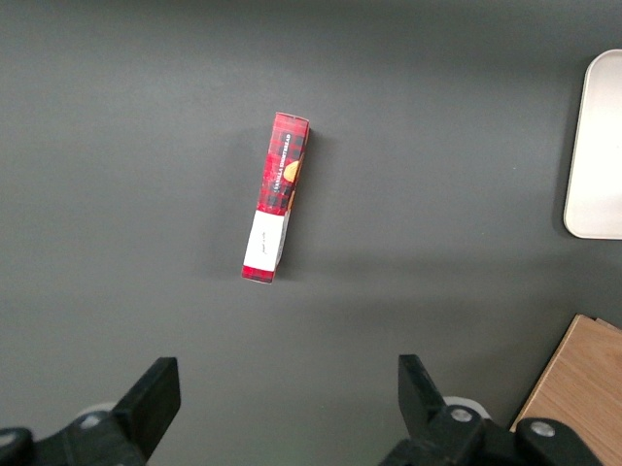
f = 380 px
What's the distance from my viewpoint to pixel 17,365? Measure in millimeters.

592

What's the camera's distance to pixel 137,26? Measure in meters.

0.502

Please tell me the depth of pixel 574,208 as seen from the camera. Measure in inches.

21.5

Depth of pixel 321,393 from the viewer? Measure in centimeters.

60.6

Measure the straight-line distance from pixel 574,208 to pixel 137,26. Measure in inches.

26.0

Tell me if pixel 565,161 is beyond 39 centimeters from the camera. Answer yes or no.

Yes.

